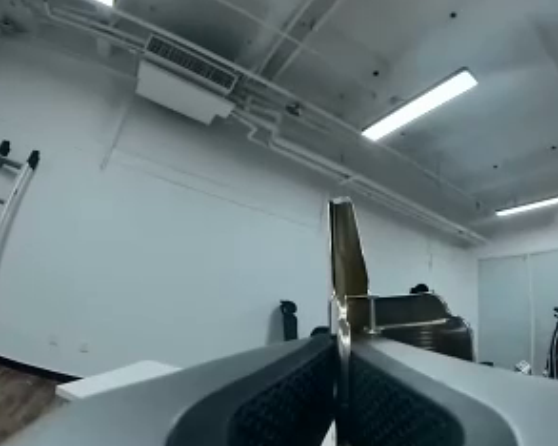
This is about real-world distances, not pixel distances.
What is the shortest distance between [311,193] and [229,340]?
651.2 centimetres

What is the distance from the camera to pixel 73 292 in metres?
7.776

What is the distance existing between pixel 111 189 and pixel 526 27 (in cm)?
1370.9

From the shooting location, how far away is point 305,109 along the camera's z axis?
407.18 inches

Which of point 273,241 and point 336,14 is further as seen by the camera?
point 273,241

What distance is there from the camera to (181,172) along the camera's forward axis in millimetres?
9866

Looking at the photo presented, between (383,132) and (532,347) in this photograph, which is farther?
(532,347)

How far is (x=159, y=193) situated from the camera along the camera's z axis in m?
9.397

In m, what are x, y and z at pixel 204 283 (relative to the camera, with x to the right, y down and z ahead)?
(-2.451, 1.962, 9.442)

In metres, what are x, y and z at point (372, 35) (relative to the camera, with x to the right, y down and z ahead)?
(2.695, -5.833, 7.494)

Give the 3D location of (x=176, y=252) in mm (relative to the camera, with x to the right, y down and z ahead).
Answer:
(-3327, 958, 9283)

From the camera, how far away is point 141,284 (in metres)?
8.643

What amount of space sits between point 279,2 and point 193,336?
10.174 meters

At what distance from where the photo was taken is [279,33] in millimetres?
7194

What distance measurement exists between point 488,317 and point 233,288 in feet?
48.273

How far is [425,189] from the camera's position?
14212 millimetres

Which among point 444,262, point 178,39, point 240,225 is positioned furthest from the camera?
point 444,262

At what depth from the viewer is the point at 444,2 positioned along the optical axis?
226.90 inches

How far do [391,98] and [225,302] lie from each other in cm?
943.7

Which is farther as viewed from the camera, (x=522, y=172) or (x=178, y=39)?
(x=522, y=172)

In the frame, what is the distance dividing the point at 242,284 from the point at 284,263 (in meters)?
1.778

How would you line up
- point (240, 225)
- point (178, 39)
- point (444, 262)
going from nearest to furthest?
point (178, 39) → point (240, 225) → point (444, 262)

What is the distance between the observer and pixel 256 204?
1078.7 cm
